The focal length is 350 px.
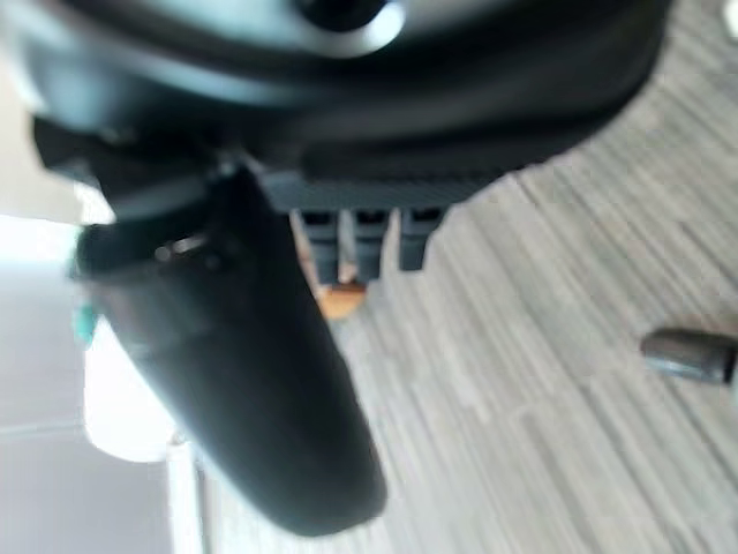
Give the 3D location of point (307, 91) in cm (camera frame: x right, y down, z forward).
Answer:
(-1.0, -3.3, 5.8)

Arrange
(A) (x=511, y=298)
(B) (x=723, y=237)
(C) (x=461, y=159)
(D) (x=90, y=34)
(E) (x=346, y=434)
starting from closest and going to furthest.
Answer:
(D) (x=90, y=34) < (C) (x=461, y=159) < (E) (x=346, y=434) < (B) (x=723, y=237) < (A) (x=511, y=298)

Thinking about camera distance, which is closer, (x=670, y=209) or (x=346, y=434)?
(x=346, y=434)

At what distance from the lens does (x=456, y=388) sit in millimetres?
895

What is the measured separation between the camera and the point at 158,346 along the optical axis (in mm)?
75

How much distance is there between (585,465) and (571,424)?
0.251 ft

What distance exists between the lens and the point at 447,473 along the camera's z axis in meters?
0.883

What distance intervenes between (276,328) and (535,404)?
811 millimetres

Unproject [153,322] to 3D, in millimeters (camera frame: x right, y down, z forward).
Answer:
(-44, 7, 72)

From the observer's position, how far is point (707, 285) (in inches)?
22.75

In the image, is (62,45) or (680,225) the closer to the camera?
(62,45)

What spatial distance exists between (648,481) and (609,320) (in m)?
0.285

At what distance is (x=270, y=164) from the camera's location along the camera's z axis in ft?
0.228

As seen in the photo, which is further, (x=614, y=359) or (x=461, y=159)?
(x=614, y=359)

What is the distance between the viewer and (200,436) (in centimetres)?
8.6

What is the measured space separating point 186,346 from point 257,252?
0.026 meters

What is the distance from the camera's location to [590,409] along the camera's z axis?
26.80 inches

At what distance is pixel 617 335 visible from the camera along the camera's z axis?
0.660m

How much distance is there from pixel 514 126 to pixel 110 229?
0.082 metres

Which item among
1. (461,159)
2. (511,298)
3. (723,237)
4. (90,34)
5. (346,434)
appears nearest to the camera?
(90,34)

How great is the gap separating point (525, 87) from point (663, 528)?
0.824 m

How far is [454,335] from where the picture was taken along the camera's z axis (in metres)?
0.917

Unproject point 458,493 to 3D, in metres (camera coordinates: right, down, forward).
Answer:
(0.222, 0.502, 0.856)
